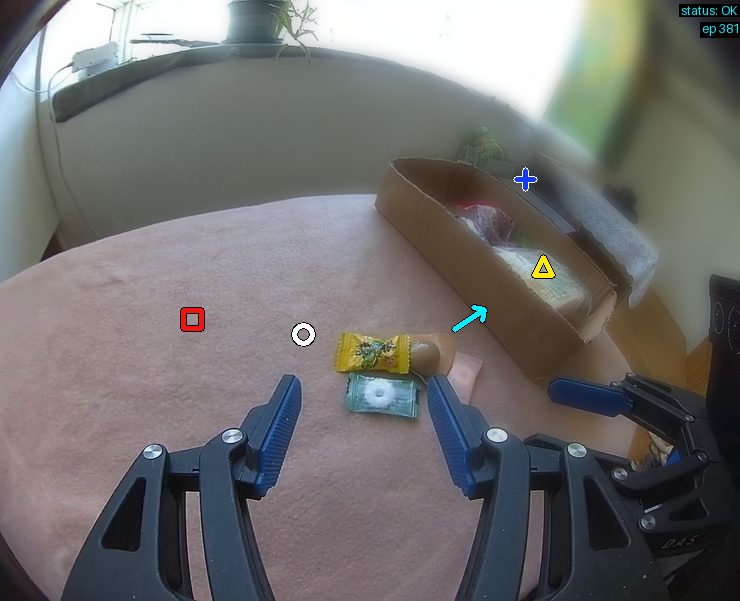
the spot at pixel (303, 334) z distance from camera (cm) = 19.1
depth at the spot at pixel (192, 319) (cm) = 17.5
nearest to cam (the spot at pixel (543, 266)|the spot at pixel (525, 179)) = spot at pixel (543, 266)
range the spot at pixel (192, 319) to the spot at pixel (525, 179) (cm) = 115.6
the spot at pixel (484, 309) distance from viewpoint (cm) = 22.7
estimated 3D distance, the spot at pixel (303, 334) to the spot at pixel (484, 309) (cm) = 14.9
